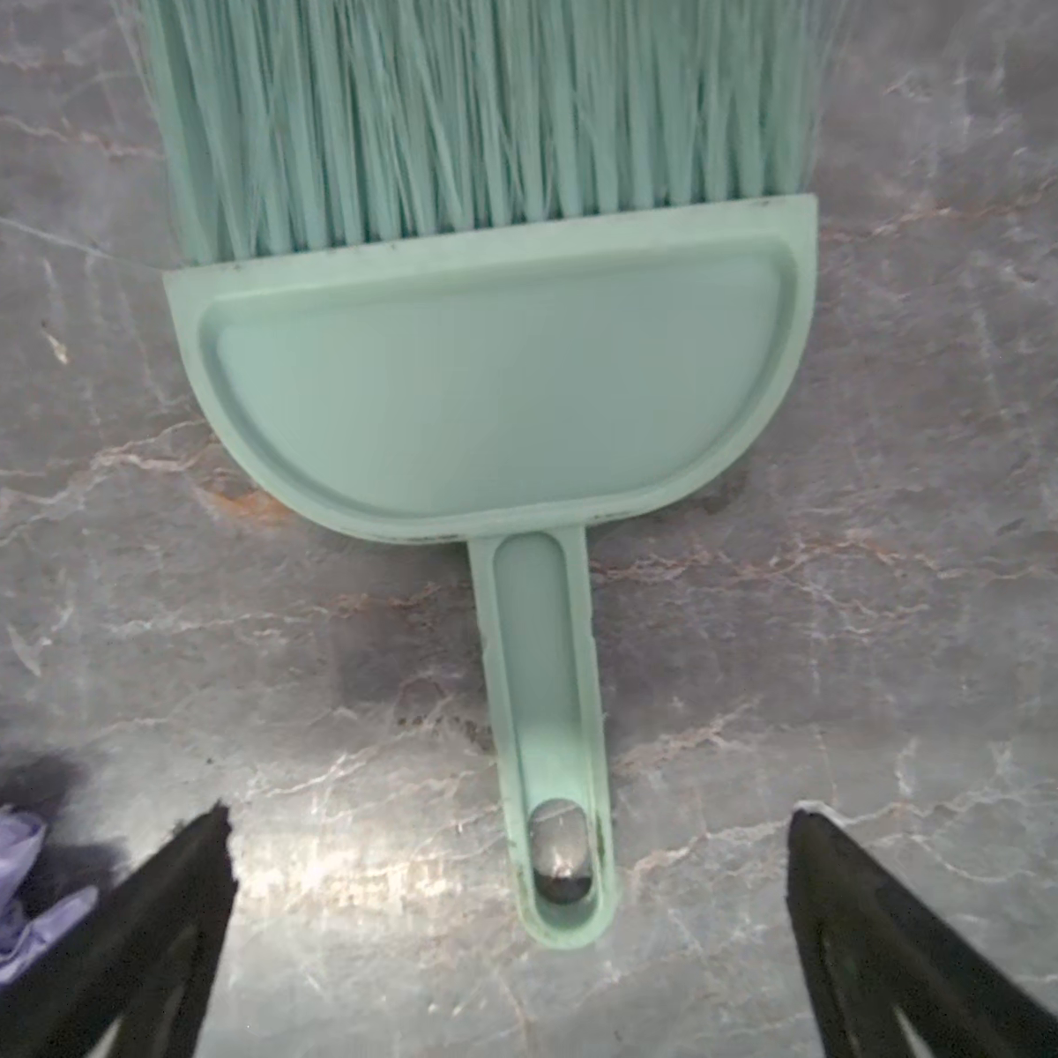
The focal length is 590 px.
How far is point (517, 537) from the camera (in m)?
0.121
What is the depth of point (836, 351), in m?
0.122
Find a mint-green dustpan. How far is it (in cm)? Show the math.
Pixel: (501, 387)
Edges: (488, 230), (580, 943)
Size in pixels = √((580 − 488)² + (943 − 230)²) = 719 px
Actual size ≈ 13.9 cm
Depth = focal length × actual size ÷ size in pixels = 590 × 13.9 ÷ 719 = 11.4 cm
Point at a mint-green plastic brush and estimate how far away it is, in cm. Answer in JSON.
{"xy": [495, 218], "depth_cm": 11.6}
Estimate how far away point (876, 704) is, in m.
0.127
